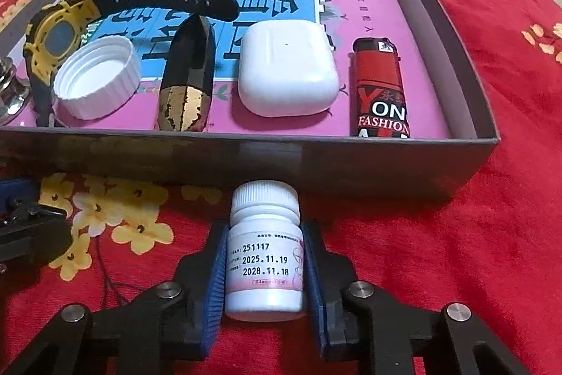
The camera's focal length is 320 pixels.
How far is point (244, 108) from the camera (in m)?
0.14
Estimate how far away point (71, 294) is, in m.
0.10
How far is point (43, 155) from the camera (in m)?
0.13
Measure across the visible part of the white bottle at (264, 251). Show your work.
Physical span: about 2.5 cm
Endpoints: (226, 251), (303, 251)
Span in the image = 303 - 226 = 77 px
